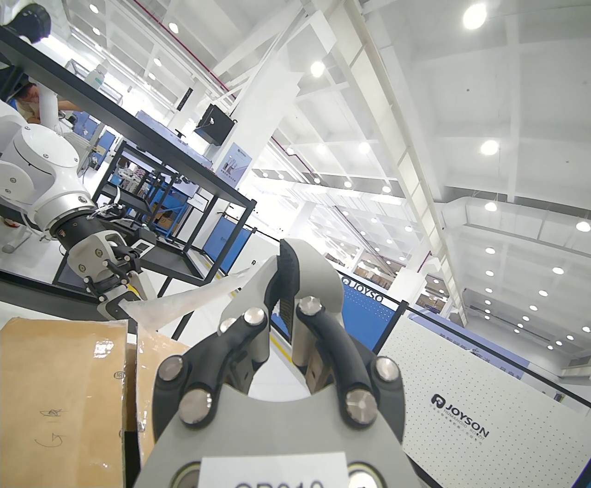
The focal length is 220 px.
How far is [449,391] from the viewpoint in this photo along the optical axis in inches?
63.23

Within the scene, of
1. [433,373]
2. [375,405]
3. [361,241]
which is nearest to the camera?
[375,405]

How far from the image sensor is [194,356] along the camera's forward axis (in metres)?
0.073

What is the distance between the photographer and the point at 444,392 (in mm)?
1621

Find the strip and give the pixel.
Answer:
[185,298]

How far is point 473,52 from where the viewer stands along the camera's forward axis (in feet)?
6.821

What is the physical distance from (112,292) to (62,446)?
0.205 meters

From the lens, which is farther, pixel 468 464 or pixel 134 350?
pixel 468 464

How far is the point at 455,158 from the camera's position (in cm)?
340.8

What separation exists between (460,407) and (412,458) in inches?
21.05

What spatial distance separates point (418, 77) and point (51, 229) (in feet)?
12.605

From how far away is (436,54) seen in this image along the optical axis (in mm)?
2316

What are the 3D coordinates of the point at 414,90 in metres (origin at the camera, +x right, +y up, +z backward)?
(1.761, 2.189, -2.846)

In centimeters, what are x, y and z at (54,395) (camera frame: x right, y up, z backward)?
(-19.1, -11.9, -17.3)

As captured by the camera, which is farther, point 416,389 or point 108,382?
point 416,389

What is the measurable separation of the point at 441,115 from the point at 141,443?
4128 millimetres

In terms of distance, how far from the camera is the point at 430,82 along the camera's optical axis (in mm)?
2634

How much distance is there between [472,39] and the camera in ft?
6.520
